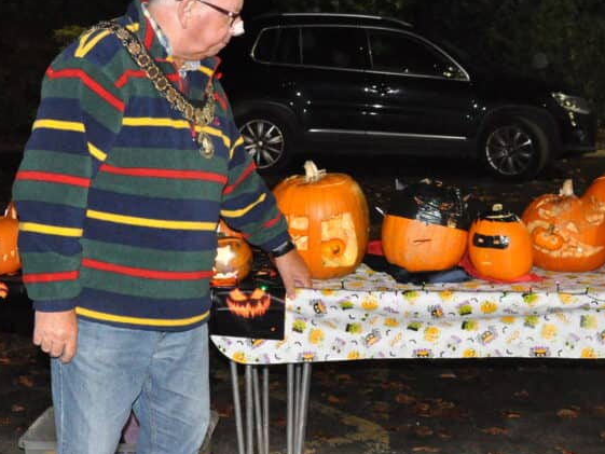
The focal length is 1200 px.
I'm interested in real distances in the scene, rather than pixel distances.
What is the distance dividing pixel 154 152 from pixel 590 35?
53.3ft

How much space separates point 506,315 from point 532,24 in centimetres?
1511

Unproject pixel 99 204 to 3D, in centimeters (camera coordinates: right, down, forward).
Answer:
(-55, -6, 327)

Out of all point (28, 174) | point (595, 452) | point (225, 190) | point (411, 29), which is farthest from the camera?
point (411, 29)

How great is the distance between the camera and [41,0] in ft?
67.8

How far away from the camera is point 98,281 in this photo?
3.30 metres

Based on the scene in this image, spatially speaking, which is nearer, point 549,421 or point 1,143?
point 549,421

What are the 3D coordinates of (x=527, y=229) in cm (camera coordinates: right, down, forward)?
(81, 1, 433)

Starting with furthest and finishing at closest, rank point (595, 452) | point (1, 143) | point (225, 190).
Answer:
point (1, 143)
point (595, 452)
point (225, 190)

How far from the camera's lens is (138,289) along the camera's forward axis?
131 inches

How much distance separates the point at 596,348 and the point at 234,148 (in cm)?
139

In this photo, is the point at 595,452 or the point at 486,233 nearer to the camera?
the point at 486,233

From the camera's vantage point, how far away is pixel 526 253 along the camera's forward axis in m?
4.12

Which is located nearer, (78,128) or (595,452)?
(78,128)

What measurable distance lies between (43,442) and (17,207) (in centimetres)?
180

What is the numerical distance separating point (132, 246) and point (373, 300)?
0.98 m

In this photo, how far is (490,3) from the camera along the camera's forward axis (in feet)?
61.2

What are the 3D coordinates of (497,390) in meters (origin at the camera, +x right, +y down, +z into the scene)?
(1.00, 0.84, 6.16)

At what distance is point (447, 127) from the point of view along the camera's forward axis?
541 inches

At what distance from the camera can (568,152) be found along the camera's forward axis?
47.2 feet

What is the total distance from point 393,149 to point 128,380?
10.6 m

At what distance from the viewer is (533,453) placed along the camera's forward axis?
5.22m

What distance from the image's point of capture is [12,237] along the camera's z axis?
4.18m
